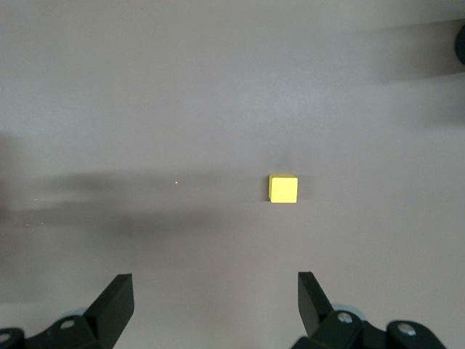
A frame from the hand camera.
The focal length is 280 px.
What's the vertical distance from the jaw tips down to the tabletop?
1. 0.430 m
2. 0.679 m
1

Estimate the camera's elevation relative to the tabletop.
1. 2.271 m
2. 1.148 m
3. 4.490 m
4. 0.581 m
4

